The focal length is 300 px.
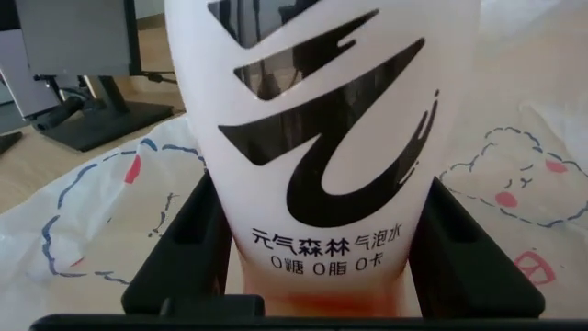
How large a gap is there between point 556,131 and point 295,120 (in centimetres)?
18.5

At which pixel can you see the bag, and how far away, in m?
(519, 175), 0.171 m

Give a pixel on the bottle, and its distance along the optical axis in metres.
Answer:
(321, 138), 0.062 metres

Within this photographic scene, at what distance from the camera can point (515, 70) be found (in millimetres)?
161

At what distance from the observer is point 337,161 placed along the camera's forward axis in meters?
0.063

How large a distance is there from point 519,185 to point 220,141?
177mm

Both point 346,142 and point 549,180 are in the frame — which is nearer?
point 346,142

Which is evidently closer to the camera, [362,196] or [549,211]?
[362,196]

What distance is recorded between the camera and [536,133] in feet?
0.566

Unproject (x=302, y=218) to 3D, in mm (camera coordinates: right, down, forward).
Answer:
(2, 13, 70)

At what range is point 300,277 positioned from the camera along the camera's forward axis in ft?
0.266

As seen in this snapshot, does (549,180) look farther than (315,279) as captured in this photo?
Yes

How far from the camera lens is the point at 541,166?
0.555 feet

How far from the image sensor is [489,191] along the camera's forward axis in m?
0.171

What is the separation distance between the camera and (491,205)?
165mm

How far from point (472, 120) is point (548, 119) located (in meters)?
0.037

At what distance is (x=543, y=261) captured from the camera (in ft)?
0.442

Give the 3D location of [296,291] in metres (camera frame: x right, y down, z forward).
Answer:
(0.001, 0.036, 0.084)

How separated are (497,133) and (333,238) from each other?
0.530 feet
